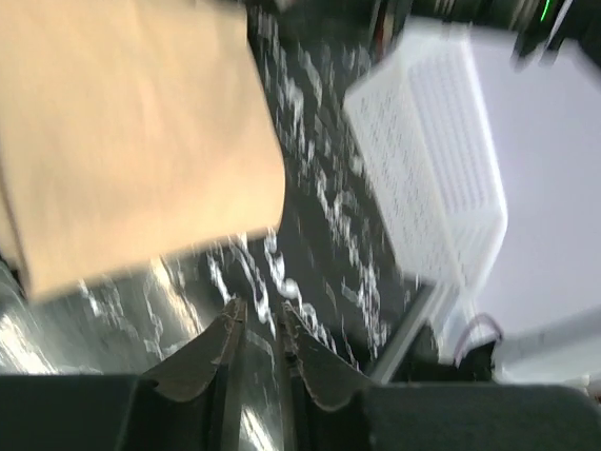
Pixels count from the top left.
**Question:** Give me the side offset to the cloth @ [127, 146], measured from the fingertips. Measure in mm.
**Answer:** left: 97

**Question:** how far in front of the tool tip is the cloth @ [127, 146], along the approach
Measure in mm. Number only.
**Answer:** 165

